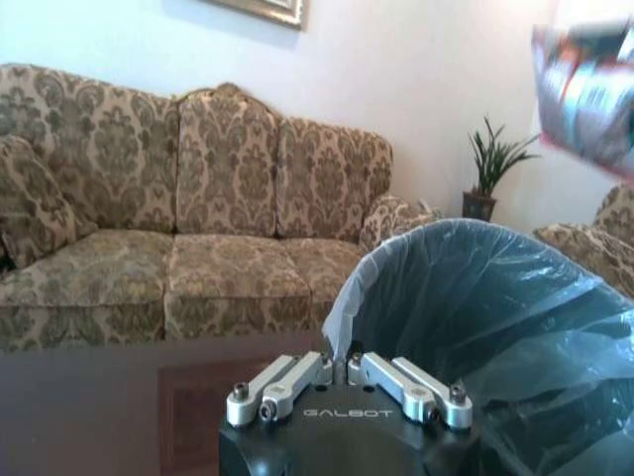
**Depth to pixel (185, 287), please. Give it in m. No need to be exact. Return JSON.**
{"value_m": 1.2}

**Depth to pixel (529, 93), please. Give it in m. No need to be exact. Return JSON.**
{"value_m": 2.7}

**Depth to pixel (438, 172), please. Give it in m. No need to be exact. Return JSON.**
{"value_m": 2.6}

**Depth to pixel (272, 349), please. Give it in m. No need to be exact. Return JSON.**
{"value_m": 0.9}

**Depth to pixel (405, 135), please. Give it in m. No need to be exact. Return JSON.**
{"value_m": 2.4}

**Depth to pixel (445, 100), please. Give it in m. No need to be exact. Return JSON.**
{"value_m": 2.5}

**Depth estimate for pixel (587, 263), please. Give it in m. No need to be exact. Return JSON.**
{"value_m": 1.3}

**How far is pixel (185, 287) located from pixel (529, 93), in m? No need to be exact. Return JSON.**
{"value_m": 2.9}

